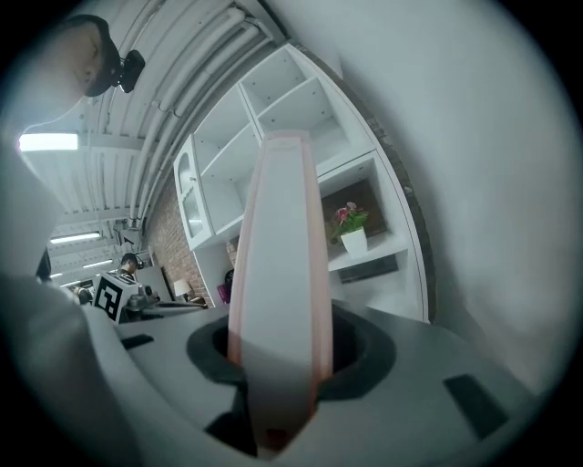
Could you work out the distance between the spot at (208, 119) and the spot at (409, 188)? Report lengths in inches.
41.9 in.
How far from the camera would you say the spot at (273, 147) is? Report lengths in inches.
4.1 in.
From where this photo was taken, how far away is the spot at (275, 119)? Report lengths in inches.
17.7 in.
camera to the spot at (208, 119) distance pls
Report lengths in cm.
55.5 cm.
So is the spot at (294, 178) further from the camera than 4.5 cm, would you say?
Yes.
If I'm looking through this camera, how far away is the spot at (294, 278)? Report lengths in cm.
6.5 cm.
